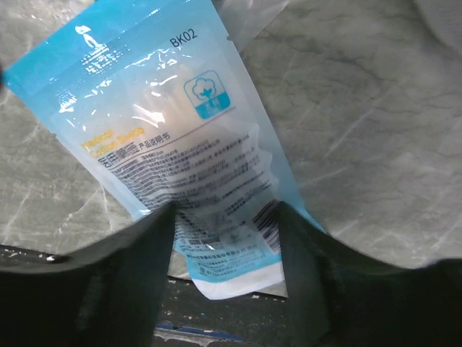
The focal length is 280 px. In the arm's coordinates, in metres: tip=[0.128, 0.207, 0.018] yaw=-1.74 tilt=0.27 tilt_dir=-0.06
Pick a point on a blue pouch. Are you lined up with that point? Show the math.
Blue pouch: pixel (141, 86)
Where the gripper would land: (226, 207)
Gap right in the picture ≈ -0.032 m
Gap up in the picture ≈ 0.064 m
Picture right, in the arm's axes = (cos(yaw), sin(yaw)) = (cos(-1.74), sin(-1.74)) = (-0.168, -0.986)
Picture up, in the arm's axes = (-sin(yaw), cos(yaw)) = (0.986, -0.168)
Move = gap right × picture right + gap up × picture up = -0.032 × (-0.168, -0.986) + 0.064 × (0.986, -0.168) = (0.068, 0.021) m
Target = tip + move = (0.128, 0.207) + (0.068, 0.021) = (0.196, 0.228) m
Length of the move = √(0.068² + 0.021²) = 0.071 m
Lined up (within 0.02 m)? 0.071 ≥ 0.02, so no
